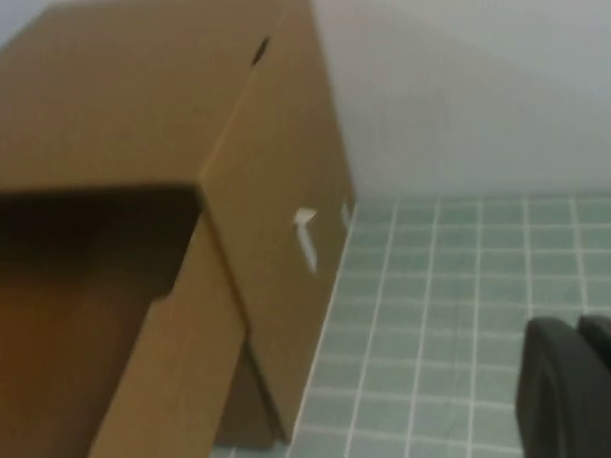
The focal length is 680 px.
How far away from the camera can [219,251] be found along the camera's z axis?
0.453m

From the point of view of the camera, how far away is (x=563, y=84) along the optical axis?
0.696 m

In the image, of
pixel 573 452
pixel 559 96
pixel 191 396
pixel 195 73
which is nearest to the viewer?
pixel 573 452

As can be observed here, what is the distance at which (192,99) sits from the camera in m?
0.502

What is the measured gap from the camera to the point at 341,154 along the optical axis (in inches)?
30.47

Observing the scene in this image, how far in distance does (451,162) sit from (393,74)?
0.130 metres

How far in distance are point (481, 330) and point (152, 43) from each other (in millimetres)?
400

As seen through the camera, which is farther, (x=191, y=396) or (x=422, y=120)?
(x=422, y=120)

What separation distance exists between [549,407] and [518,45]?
638mm

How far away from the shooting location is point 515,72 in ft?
2.285

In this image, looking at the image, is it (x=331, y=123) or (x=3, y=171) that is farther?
(x=331, y=123)

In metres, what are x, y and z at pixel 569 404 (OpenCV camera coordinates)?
(0.032, 0.022, 0.084)

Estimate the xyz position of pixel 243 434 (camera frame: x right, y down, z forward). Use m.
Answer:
(-0.052, 0.174, 0.574)

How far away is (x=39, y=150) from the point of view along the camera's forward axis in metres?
0.490

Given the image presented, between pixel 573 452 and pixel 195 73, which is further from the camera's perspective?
pixel 195 73

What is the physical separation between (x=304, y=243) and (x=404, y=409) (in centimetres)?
16.8

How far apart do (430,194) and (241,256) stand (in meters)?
0.406

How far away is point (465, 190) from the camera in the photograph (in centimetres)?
80.4

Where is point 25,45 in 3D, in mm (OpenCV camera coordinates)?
(-282, -185, 694)

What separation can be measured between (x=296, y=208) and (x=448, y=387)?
20.5 cm

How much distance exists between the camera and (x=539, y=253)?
2.306ft

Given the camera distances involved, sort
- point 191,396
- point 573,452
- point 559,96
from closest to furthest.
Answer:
point 573,452 → point 191,396 → point 559,96

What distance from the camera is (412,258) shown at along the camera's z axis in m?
0.740
